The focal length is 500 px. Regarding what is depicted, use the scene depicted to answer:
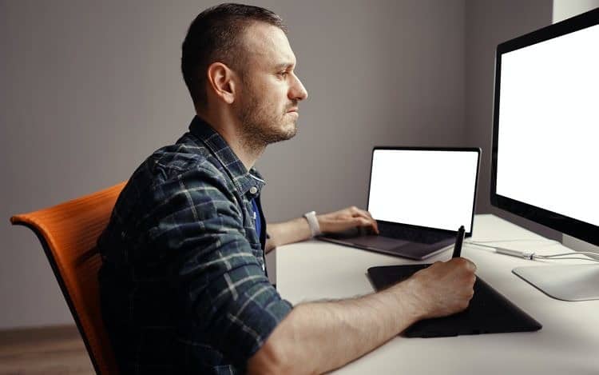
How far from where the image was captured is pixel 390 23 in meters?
2.33

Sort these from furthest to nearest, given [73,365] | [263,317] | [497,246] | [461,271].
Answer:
[73,365]
[497,246]
[461,271]
[263,317]

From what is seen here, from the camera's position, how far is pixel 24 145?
232 centimetres

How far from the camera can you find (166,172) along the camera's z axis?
743mm

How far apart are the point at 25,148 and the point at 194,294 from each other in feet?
6.68

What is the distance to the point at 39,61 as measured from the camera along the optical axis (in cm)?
228

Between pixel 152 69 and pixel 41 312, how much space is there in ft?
4.14

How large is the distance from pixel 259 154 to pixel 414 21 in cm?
156

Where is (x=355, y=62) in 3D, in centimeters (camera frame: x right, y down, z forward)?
(26, -58, 236)

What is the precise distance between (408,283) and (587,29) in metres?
0.51

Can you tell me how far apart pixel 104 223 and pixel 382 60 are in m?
1.78

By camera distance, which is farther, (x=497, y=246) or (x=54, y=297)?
(x=54, y=297)

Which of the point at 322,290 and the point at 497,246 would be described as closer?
the point at 322,290

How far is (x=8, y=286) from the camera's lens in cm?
236

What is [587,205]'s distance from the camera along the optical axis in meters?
0.84

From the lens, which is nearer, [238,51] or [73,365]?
[238,51]

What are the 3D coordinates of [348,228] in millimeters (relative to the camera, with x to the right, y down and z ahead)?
(135, 112, 1387)

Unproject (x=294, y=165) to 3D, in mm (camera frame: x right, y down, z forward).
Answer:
(-25, -103, 2410)

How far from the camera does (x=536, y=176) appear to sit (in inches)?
39.7

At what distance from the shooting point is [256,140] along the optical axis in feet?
3.36

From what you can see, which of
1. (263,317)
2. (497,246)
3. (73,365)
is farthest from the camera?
(73,365)

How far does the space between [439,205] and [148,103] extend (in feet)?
5.04

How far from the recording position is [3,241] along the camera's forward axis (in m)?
2.35
